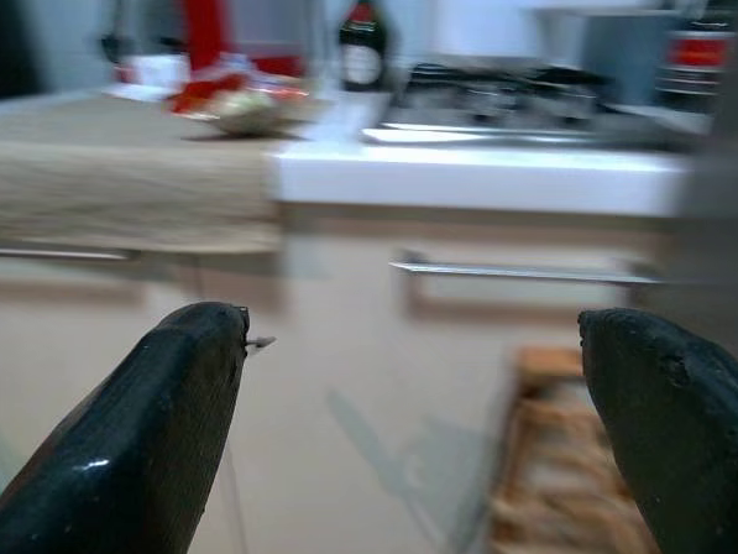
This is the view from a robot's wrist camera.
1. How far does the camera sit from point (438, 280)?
From the viewpoint of this photo, point (438, 280) is 42.0 cm away.
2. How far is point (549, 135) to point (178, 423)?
The distance separating point (549, 135) and point (178, 423) is roughly 39.5 cm.
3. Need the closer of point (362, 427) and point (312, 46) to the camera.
Out of point (362, 427) and point (312, 46), closest to the camera is point (362, 427).
